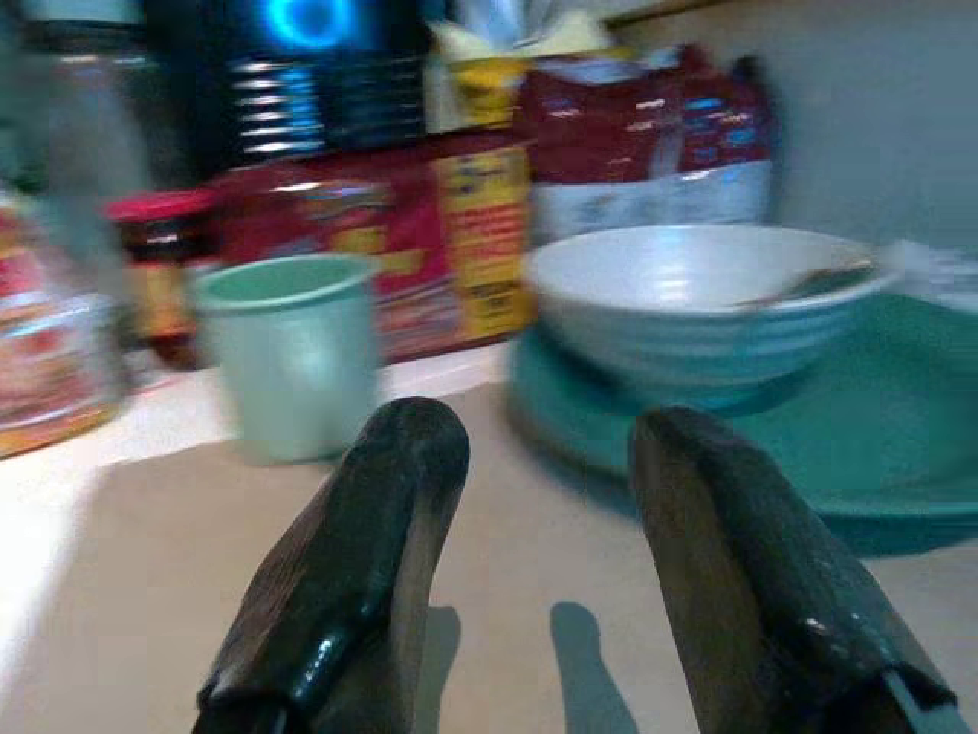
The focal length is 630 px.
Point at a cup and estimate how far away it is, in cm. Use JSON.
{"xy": [289, 373], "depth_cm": 26.2}
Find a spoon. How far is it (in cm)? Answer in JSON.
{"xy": [806, 283], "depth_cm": 31.1}
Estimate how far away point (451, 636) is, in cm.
18.7
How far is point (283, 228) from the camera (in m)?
0.339
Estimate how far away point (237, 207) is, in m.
0.337
